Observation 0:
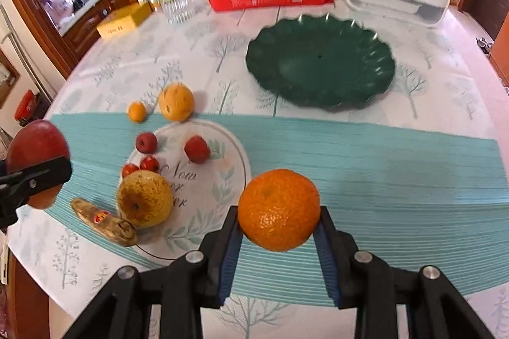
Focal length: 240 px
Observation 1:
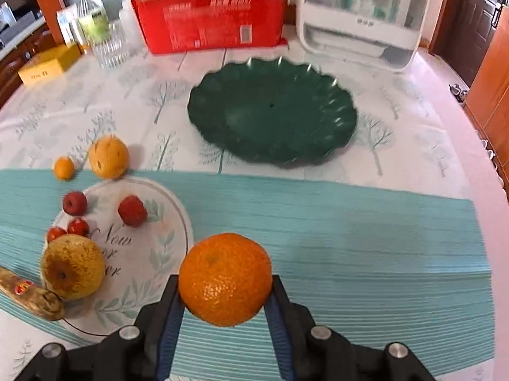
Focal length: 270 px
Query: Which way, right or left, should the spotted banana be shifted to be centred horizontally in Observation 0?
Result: right
